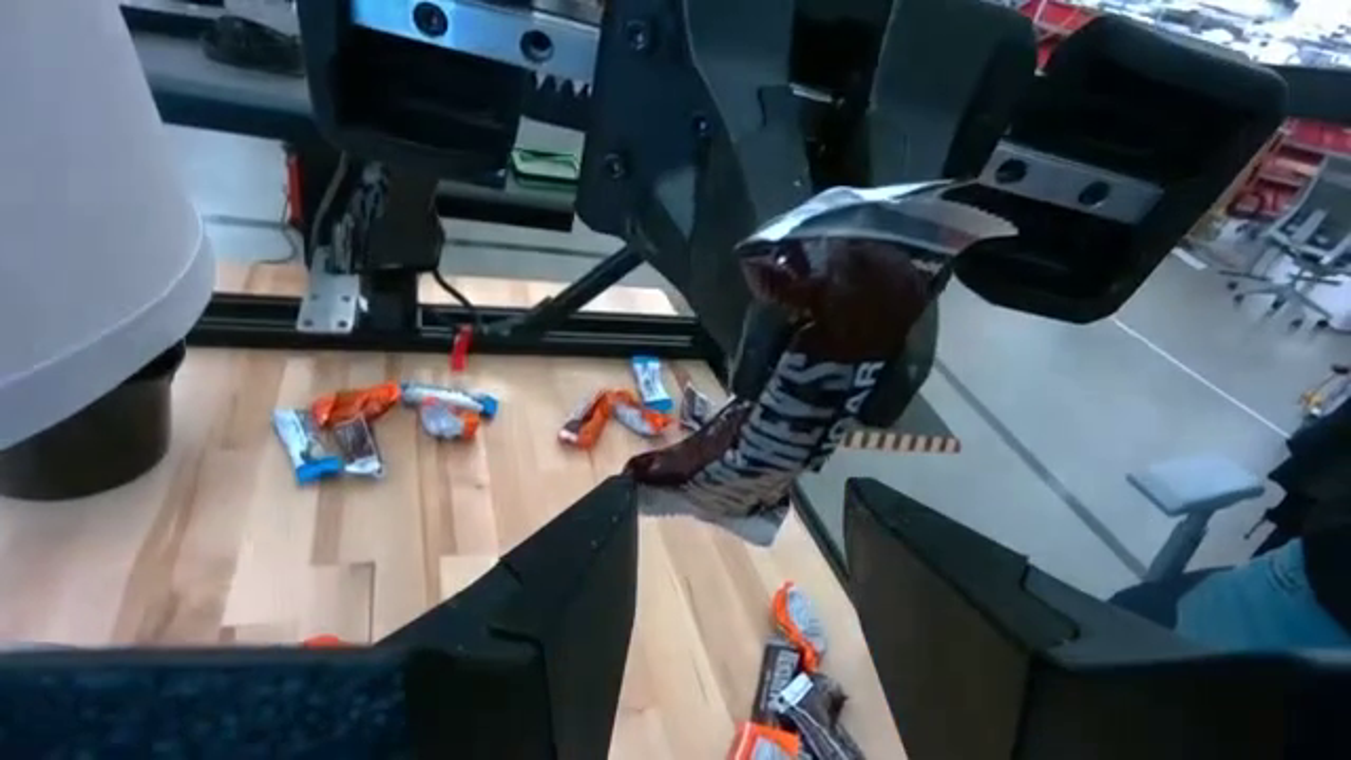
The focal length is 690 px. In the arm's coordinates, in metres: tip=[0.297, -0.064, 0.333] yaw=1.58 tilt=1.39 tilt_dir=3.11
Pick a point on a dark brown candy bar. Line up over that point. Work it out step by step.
Dark brown candy bar: at (798, 370)
Spot straight below the gripper: (744, 505)
Gap right in the picture ~ -0.004 m
Gap up in the picture ~ -0.018 m, after correcting for the viewing angle (in raw pixels, the point is above the landing spot)
Picture right, in the arm's axes = (cos(yaw), sin(yaw)) = (cos(1.58), sin(1.58)) = (-0.009, 1.000)
Picture up, in the arm's axes = (-sin(yaw), cos(yaw)) = (-1.000, -0.009)
Move = gap right * picture right + gap up * picture up = -0.004 * (-0.009, 1.000) + (-0.018) * (-1.000, -0.009) = (0.018, -0.004) m
Target = tip + move = (0.297, -0.064) + (0.018, -0.004) = (0.315, -0.068) m
Distance to move = sqrt(0.018**2 + (-0.004)**2) = 0.018 m
Lined up before the move (within 0.02 m)? 0.018 < 0.02, so yes
